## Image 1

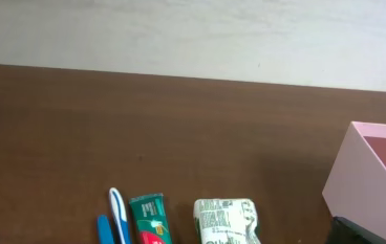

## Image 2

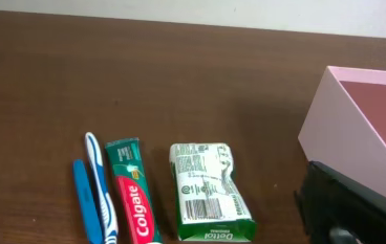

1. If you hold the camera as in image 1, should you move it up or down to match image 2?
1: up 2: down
2
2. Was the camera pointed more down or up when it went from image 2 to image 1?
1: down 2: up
2
